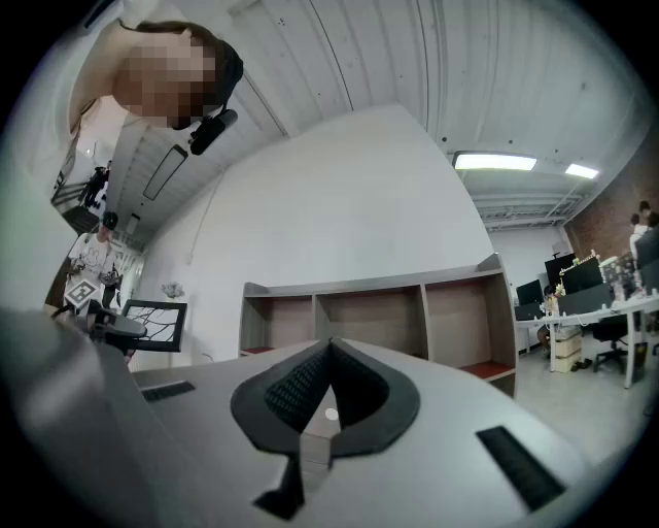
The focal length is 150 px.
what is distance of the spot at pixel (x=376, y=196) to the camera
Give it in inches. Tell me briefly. About 27.5 inches from the camera.
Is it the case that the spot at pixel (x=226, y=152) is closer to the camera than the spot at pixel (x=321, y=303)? Nope.
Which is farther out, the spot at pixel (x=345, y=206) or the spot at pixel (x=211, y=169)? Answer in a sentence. I think the spot at pixel (x=211, y=169).
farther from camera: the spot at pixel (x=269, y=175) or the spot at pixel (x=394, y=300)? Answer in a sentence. I think the spot at pixel (x=269, y=175).
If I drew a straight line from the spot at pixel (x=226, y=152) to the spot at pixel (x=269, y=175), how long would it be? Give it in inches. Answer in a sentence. My estimate is 43.6 inches.
